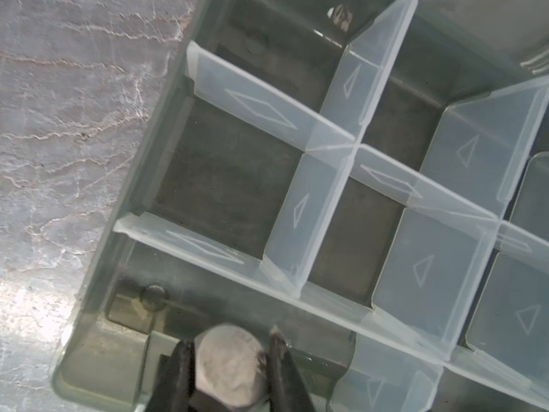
Input: Estimate the true distance between the dividers at [312, 213] and the silver screw at [229, 369].
Output: 6.9 centimeters
Input: Quick one: depth of point [114, 64]?
Output: 13.9 centimeters
Input: Tell me if the silver screw at [229, 369] is beyond 14 centimeters from the camera.
Output: No
Input: Which object lies further away from the lens, point [410, 256] or the dividers at [312, 213]?
Output: Point [410, 256]
Input: Give the depth of point [23, 279] relative to the camera.
Output: 13.2 centimeters
